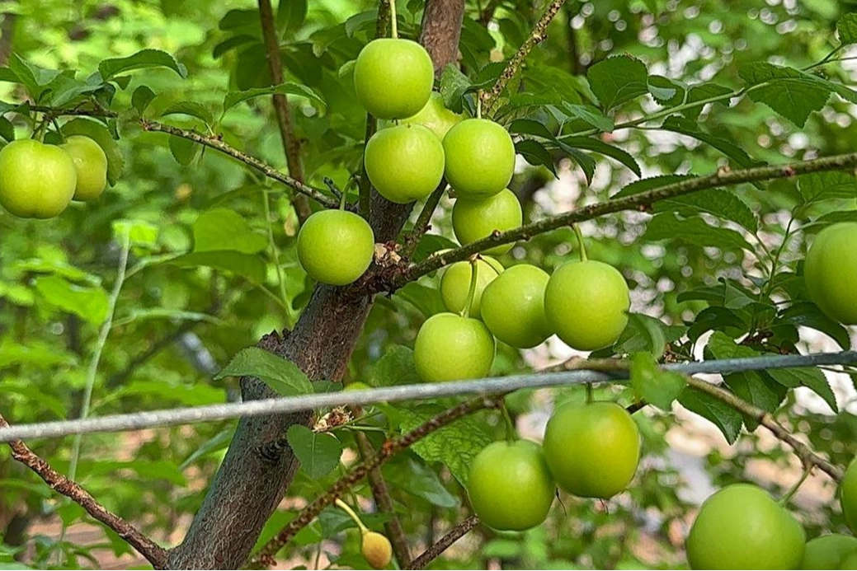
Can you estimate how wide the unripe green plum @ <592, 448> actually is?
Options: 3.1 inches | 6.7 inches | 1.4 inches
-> 1.4 inches
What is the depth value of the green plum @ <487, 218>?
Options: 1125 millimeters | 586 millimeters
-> 586 millimeters
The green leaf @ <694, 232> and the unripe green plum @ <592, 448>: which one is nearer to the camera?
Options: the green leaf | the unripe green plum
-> the unripe green plum
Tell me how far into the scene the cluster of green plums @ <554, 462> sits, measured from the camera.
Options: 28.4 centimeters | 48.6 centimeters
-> 48.6 centimeters
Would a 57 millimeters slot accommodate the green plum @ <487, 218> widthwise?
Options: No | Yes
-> Yes
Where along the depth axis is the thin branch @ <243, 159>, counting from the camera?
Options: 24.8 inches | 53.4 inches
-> 24.8 inches
